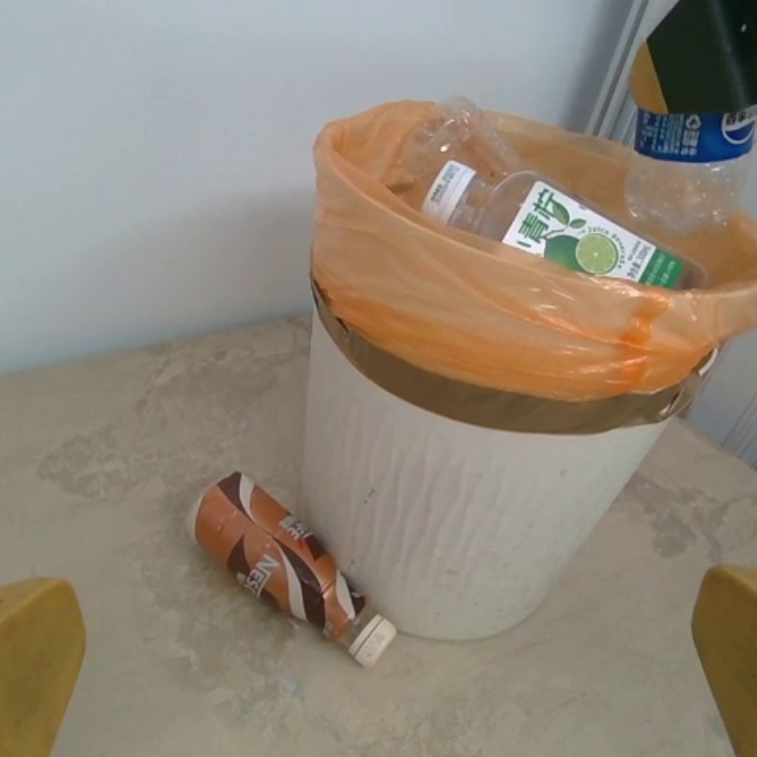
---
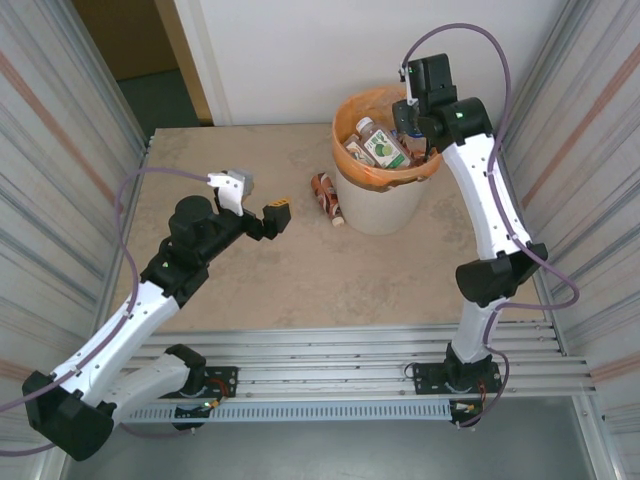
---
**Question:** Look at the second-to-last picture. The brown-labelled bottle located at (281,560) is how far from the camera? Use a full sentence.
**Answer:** The distance between the camera and the brown-labelled bottle located at (281,560) comes out to 41.2 cm.

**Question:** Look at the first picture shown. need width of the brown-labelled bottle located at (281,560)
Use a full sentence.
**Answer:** Measured across, the brown-labelled bottle located at (281,560) comes to 5.2 cm.

